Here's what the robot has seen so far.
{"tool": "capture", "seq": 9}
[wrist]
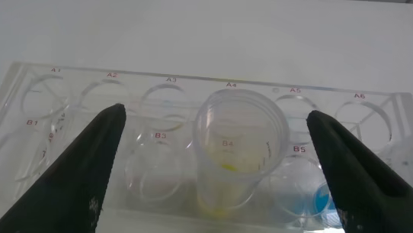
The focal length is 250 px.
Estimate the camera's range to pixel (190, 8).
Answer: approximately 28.1 centimetres
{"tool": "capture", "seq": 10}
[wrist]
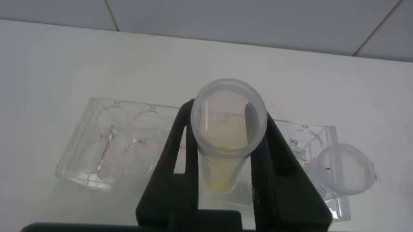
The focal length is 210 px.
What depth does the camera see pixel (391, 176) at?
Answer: approximately 24.3 centimetres
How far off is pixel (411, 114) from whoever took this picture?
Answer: approximately 28.4 centimetres
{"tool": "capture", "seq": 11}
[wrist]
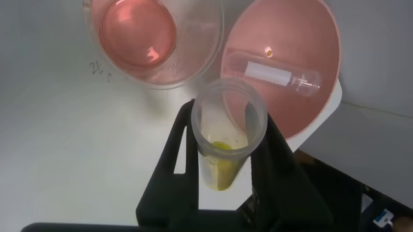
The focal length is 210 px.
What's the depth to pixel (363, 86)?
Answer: approximately 31.9 centimetres
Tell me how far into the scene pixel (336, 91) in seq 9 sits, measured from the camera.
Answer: approximately 23.1 centimetres
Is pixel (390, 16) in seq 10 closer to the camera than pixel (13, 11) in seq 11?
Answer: no
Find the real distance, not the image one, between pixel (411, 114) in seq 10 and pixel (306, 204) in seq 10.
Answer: approximately 33.0 centimetres
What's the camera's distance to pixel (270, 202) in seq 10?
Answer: approximately 7.2 centimetres
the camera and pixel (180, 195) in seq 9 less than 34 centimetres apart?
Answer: yes
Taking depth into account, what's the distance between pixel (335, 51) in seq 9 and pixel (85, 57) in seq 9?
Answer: approximately 25.1 centimetres
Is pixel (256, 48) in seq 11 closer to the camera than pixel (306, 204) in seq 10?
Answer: no
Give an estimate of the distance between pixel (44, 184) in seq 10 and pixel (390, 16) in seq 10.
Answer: approximately 48.0 centimetres
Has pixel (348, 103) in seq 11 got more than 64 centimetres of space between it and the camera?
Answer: no
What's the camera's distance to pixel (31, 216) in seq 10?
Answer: approximately 22.0 centimetres
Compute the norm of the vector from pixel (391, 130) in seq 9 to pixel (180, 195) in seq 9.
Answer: approximately 18.5 centimetres
